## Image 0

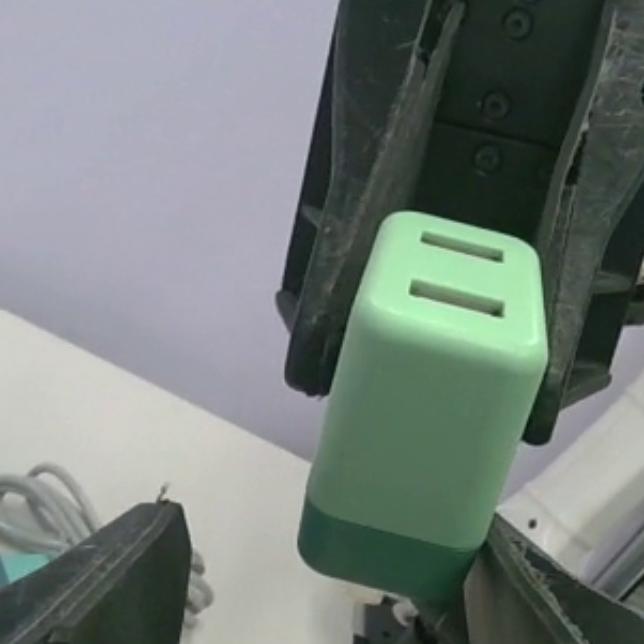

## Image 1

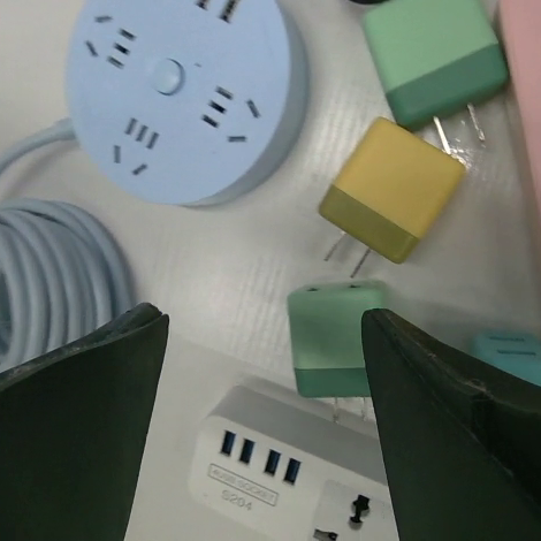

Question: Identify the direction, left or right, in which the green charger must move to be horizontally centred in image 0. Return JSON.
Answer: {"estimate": "left"}

